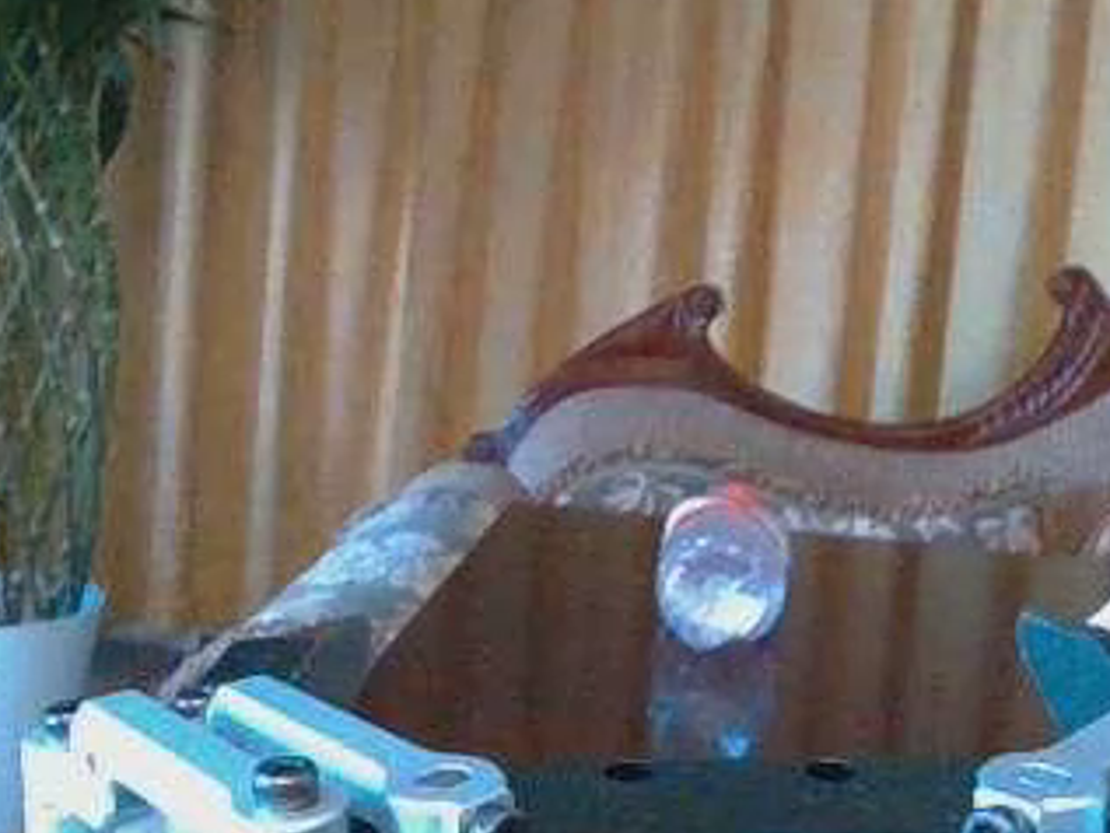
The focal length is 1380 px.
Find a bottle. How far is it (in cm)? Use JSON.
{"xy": [719, 565], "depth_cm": 67.7}
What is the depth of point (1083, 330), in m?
2.109
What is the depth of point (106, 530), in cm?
276.7
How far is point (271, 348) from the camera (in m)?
2.713
